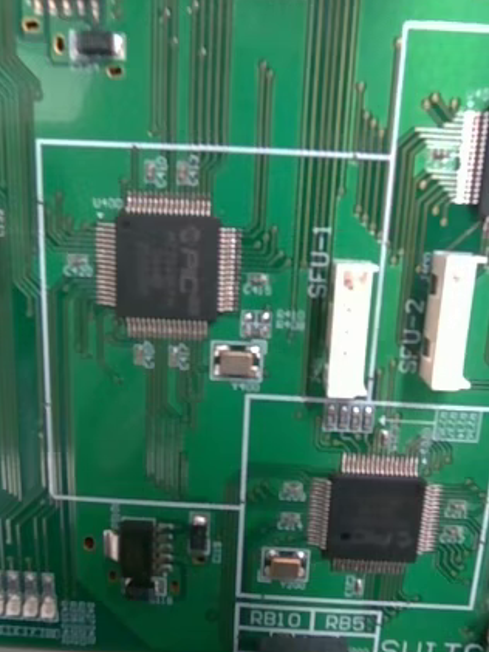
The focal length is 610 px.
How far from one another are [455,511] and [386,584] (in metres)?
0.011

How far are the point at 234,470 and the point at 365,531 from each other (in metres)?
0.015

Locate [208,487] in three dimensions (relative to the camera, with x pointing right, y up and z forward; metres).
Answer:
(-0.004, -0.017, 0.063)

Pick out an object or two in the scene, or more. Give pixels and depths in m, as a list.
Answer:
- board (266,268): 0.059 m

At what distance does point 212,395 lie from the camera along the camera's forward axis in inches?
2.41

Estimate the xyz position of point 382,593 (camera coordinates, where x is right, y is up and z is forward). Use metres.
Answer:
(0.015, -0.030, 0.065)

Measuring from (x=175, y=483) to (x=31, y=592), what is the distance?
0.072ft

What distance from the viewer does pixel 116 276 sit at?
59mm

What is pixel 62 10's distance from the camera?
55 mm

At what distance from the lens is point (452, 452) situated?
0.061 metres

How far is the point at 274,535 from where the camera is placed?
6.4cm

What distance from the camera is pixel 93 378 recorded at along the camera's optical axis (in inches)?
2.42

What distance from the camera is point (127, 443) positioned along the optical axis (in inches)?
2.47

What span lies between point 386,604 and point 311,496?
0.62 inches

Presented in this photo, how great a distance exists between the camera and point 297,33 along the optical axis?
0.055 metres
